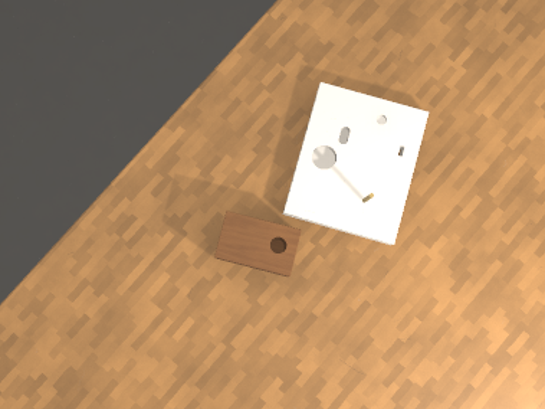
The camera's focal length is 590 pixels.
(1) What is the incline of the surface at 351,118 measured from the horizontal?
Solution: 1°.
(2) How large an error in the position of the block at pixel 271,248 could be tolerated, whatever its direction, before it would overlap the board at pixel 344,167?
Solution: 0.6 inches.
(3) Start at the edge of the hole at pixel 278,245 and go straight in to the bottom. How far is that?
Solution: 1.2 inches.
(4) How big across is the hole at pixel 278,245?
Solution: 0.7 inches.
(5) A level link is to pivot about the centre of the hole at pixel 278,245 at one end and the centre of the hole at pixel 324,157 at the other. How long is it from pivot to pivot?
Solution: 4.3 inches.
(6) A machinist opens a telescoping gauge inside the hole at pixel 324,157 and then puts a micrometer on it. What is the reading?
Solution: 1.0 inches.
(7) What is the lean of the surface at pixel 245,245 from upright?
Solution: 90°.
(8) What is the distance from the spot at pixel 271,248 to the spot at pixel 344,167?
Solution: 4.6 inches.
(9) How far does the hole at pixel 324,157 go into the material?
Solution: 0.3 inches.
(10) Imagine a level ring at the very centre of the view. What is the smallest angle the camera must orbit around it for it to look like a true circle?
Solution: 9°.
